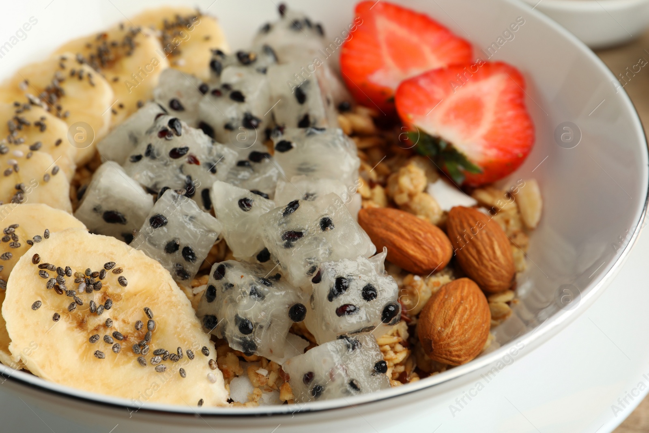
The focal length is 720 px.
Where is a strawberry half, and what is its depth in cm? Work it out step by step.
Location: (469, 119)
Opposite edges: (400, 85), (529, 150)
Apparent size = √((529 - 400)² + (150 - 85)²) = 144 px
Physical size ≈ 3.5 cm
Depth = focal length · physical size / apparent size = 720 · 3.5 / 144 = 17.5 cm
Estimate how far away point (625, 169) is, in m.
0.151
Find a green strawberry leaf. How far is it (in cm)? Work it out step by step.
Location: (443, 155)
Opposite edges: (408, 132), (478, 173)
Apparent size = √((478 - 408)² + (173 - 132)²) = 81 px
Physical size ≈ 1.9 cm
Depth = focal length · physical size / apparent size = 720 · 1.9 / 81 = 16.9 cm
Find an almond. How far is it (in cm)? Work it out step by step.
Location: (407, 240)
Opposite edges: (358, 212), (448, 262)
Apparent size = √((448 - 358)² + (262 - 212)²) = 103 px
Physical size ≈ 2.2 cm
Depth = focal length · physical size / apparent size = 720 · 2.2 / 103 = 15.4 cm
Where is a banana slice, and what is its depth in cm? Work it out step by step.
Location: (123, 64)
Opposite edges: (98, 33), (149, 99)
Apparent size = √((149 - 98)² + (99 - 33)²) = 83 px
Physical size ≈ 2.1 cm
Depth = focal length · physical size / apparent size = 720 · 2.1 / 83 = 18.2 cm
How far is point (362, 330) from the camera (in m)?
0.135
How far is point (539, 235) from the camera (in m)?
0.164
